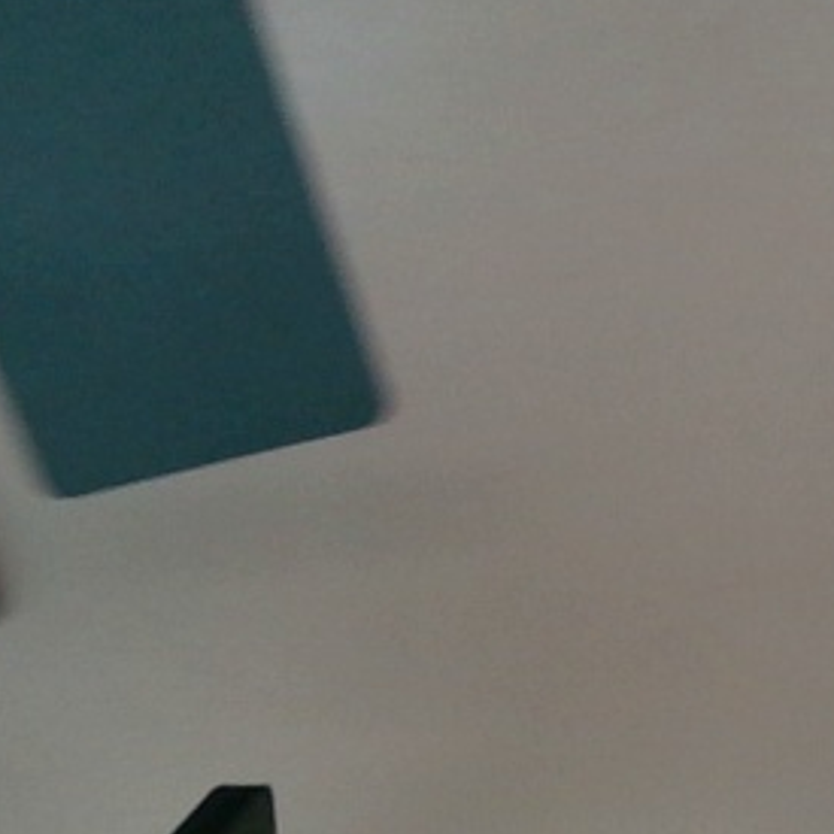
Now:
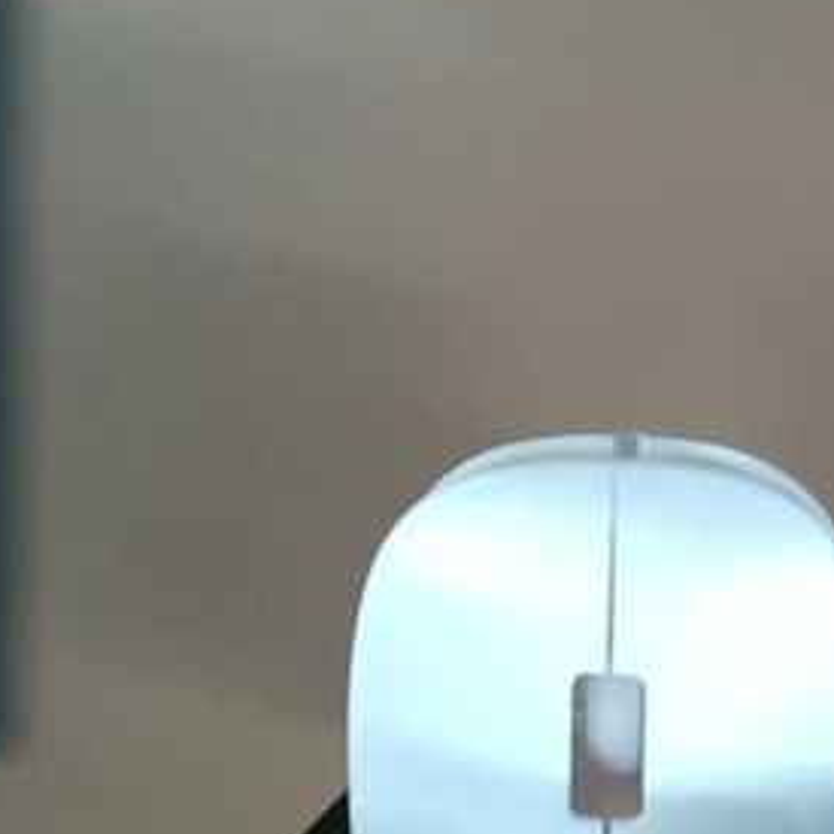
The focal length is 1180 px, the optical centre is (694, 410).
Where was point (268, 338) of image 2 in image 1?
[461, 82]
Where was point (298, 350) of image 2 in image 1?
[482, 82]
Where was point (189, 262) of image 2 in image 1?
[397, 54]
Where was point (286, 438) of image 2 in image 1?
[495, 142]
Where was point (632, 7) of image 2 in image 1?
out of view
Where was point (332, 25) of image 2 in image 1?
out of view
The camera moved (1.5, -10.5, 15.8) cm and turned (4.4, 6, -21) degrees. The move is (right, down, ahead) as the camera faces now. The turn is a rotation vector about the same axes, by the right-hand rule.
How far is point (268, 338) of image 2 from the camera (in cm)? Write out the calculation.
In image 1: (461, 82)
Lens distortion: small
Corrected for the turn = (461, 82) rotated by (-4.4, -6, 21) degrees = (457, 87)
Disparity in y = 87 − 338 = -251 px
Pixels from centre = 87 − 410 = -323 px
Depth = (focal length × move down − pixels from centre × move ahead) / disparity = (1180 × (-10.5) − (-323) × 15.8) / (-251) = (-12390 − (-5103.4)) / (-251) = -7286.6 / (-251) = 29.0 cm
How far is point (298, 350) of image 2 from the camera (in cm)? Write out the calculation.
In image 1: (482, 82)
Lens distortion: small
Corrected for the turn = (482, 82) rotated by (-4.4, -6, 21) degrees = (477, 95)
Disparity in y = 95 − 350 = -255 px
Pixels from centre = 95 − 410 = -315 px
Depth = (focal length × move down − pixels from centre × move ahead) / disparity = (1180 × (-10.5) − (-315) × 15.8) / (-255) = (-12390 − (-4977)) / (-255) = -7413 / (-255) = 29.1 cm
